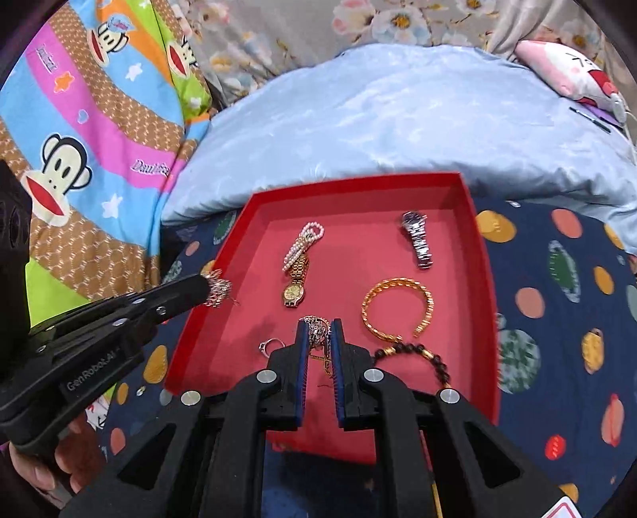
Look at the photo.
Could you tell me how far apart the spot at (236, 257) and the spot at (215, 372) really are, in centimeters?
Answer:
Roughly 12.4 centimeters in a straight line.
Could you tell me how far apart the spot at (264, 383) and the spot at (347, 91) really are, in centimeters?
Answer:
Roughly 61.5 centimeters in a straight line.
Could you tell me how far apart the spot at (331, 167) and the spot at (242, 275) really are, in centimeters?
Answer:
Roughly 16.8 centimeters in a straight line.
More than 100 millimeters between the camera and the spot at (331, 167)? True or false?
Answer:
True.
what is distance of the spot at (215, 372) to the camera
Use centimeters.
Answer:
21.1 centimeters, roughly.
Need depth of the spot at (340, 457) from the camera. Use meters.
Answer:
It's roughly 0.139 meters from the lens.
